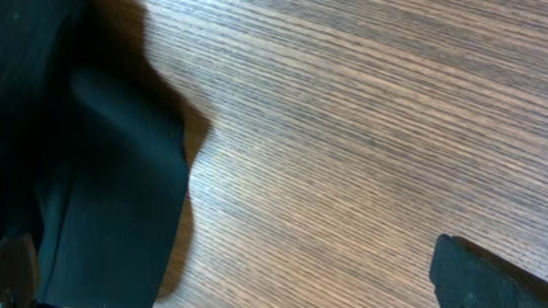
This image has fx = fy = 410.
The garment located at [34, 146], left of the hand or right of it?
left

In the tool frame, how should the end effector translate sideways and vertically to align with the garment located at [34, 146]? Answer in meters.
left by 0.106, then down by 0.035

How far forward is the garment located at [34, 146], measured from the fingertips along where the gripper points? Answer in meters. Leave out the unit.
0.106

